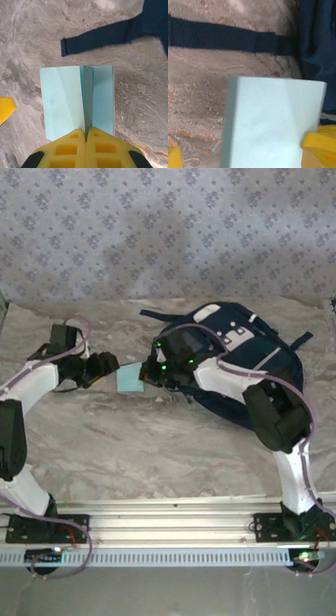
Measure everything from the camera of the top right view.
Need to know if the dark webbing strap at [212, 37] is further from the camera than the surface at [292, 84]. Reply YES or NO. YES
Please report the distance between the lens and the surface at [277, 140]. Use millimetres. Around 150 millimetres
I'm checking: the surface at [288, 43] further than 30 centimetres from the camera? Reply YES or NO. NO
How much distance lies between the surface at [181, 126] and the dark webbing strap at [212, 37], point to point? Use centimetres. Around 8.4 centimetres
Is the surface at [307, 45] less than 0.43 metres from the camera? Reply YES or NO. YES
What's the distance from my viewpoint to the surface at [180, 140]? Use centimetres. Around 16.7 centimetres
